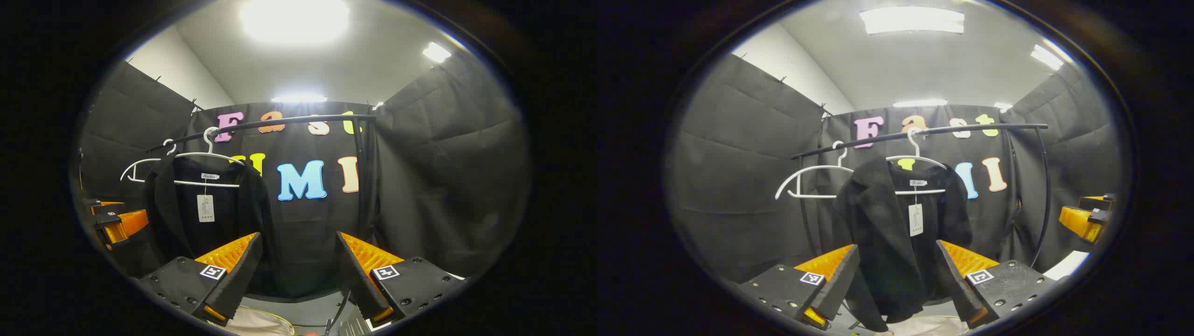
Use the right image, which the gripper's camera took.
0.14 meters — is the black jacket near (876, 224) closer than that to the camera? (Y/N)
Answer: N
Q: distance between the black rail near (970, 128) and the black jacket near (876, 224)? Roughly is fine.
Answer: Taking depth into account, the black rail near (970, 128) and the black jacket near (876, 224) are 0.40 meters apart.
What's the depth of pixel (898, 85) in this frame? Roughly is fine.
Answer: Seen from the camera, pixel (898, 85) lies at a depth of 2.46 meters.
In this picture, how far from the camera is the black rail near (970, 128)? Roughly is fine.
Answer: Along the camera's viewing axis, the black rail near (970, 128) is 0.40 meters out.
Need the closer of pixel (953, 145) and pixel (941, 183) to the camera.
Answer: Of pixel (953, 145) and pixel (941, 183), the shallower in depth is pixel (941, 183).
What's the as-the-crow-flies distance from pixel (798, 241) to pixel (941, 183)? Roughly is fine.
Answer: Pixel (798, 241) and pixel (941, 183) sit about 1.06 meters from each other.
